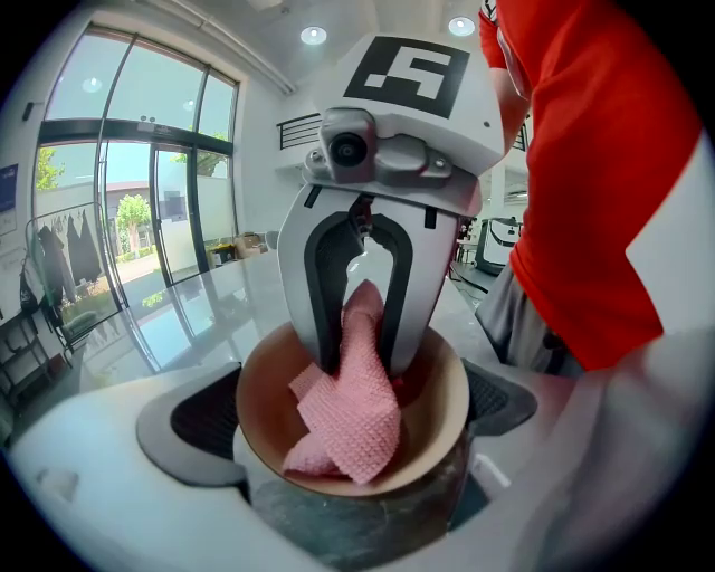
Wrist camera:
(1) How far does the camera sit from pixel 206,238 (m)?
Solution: Roughly 2.63 m from the viewpoint.
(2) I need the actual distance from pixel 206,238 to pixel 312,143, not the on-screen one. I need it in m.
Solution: It comes to 3.39 m.
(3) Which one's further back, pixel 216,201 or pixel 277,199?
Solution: Pixel 277,199 is further.
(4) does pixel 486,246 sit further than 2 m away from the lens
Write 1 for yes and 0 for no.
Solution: 1
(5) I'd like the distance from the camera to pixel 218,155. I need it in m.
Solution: 2.44 m, roughly.
